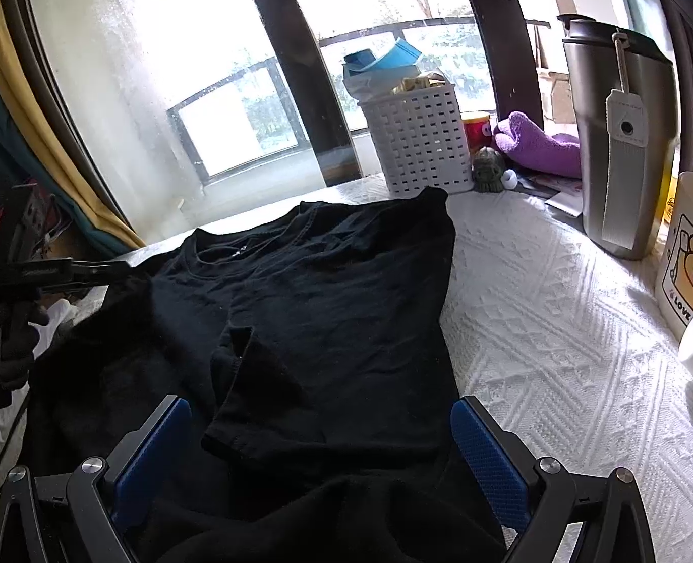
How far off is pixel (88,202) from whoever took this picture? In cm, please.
44.6 centimeters.

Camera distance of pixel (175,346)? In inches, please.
8.9 inches.

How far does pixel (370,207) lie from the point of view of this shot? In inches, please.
12.1 inches.

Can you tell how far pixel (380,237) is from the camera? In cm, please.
24.0 centimeters.

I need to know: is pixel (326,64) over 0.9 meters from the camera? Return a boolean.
False

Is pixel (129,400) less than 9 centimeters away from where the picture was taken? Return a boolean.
False

